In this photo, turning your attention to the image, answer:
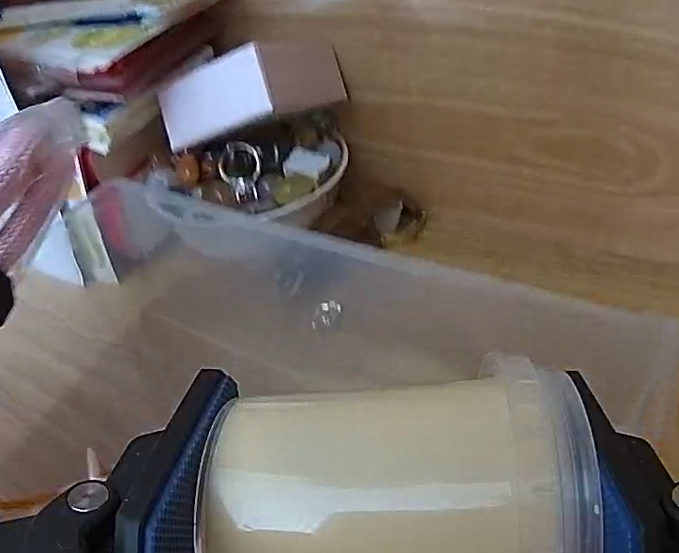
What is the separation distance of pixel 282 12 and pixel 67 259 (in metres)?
0.189

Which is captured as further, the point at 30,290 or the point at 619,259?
the point at 30,290

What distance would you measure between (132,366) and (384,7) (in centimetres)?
22.2

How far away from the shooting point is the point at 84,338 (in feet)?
0.959

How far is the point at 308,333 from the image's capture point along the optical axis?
280 mm

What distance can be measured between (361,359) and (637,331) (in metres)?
0.130

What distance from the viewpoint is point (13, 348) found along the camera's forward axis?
0.950ft

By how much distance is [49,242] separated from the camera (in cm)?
31.8

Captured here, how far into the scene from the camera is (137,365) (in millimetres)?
276

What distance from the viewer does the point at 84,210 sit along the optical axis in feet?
0.965

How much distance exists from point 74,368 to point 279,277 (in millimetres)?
127

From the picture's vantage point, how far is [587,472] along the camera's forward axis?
0.083 metres

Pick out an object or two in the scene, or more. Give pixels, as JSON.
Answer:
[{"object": "clear lid", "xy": [561, 529]}]

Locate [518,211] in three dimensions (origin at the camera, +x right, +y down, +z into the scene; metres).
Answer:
(0.100, -0.036, 0.314)

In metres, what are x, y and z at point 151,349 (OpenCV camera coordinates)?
(-0.096, 0.038, 0.283)

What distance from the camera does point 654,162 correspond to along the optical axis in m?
0.260

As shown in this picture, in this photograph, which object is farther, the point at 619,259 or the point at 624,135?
the point at 619,259

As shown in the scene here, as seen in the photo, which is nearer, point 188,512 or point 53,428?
point 188,512
